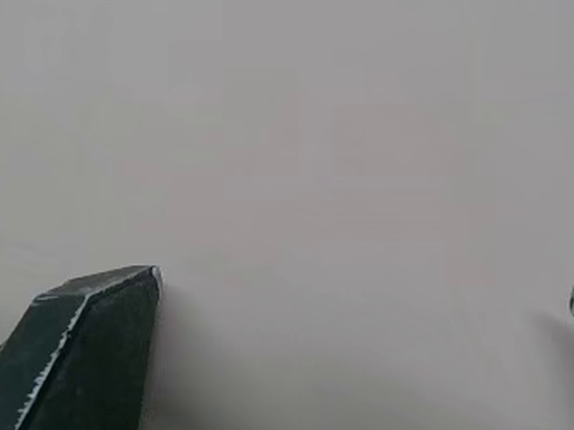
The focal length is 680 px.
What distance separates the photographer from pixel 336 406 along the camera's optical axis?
100mm

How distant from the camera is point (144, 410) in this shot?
97 millimetres

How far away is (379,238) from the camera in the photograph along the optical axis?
0.123m

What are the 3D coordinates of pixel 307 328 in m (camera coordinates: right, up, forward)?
(0.004, -0.018, 0.109)

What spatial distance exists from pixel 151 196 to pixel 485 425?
69 mm

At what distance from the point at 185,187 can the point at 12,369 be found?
0.066 m

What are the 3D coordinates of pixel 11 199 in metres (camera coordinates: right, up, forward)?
(-0.047, 0.003, 0.121)

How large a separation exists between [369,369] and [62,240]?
0.055 metres

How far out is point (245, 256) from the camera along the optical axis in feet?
0.385

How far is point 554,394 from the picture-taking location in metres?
0.105

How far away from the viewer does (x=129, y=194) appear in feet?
0.407

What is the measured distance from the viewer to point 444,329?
0.112 metres

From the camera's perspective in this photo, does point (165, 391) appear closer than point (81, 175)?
Yes

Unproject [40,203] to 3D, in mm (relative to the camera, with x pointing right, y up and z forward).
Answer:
(-42, 2, 121)

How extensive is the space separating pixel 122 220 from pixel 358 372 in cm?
4.9

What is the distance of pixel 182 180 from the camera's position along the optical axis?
128mm

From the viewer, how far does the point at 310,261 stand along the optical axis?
0.118 meters
